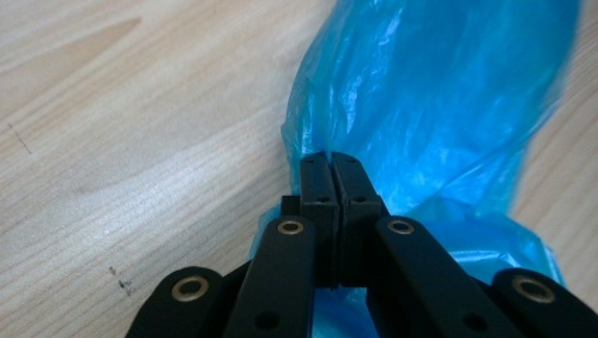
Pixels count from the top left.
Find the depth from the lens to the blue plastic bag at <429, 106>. Roughly 11.4 cm
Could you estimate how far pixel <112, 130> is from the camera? Roughly 11.7 cm
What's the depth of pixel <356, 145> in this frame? Roughly 10.5 cm
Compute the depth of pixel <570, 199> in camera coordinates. Roughly 12.7 cm
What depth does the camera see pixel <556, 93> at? Roughly 13.1 cm
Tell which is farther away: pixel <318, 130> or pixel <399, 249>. Pixel <318, 130>
